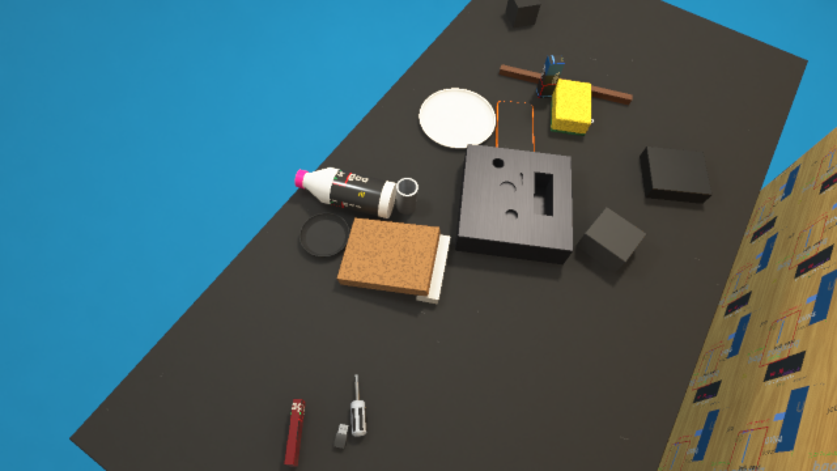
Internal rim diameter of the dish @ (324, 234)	3 in
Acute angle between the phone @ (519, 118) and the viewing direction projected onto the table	1 degree
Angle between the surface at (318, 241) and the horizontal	0 degrees
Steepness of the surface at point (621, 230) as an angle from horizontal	0 degrees
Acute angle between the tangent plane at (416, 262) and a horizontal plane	9 degrees
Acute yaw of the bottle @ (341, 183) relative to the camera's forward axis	80 degrees
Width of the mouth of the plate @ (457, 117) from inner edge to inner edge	6 in
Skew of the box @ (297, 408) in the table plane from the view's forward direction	3 degrees
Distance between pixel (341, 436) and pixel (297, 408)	3 in
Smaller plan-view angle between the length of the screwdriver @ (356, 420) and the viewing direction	10 degrees
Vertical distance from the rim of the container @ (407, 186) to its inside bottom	2 in
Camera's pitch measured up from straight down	28 degrees
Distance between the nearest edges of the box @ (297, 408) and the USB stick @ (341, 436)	2 in
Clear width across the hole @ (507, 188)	1 in
